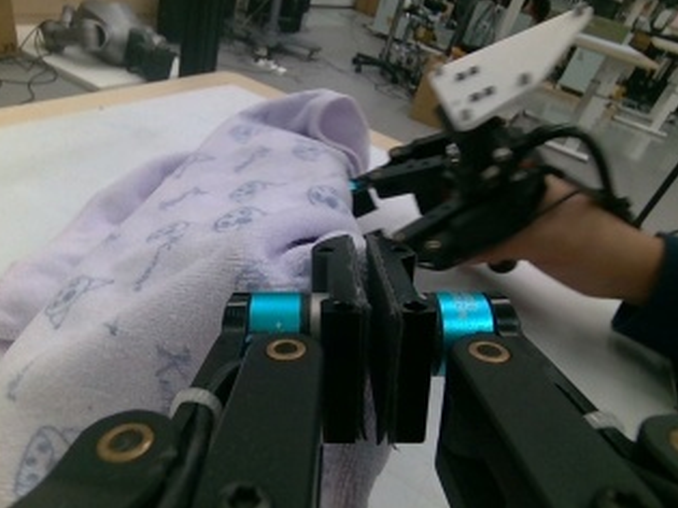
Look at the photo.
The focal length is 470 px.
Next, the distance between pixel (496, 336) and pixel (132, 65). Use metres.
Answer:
roughly 2.506 m
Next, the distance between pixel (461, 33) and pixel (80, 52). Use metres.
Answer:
roughly 2.288 m
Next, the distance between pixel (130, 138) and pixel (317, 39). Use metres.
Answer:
roughly 3.913 m
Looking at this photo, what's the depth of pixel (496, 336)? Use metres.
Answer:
roughly 0.076 m
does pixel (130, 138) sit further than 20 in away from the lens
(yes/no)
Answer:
no
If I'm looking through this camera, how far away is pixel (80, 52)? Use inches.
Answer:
roughly 85.9 in
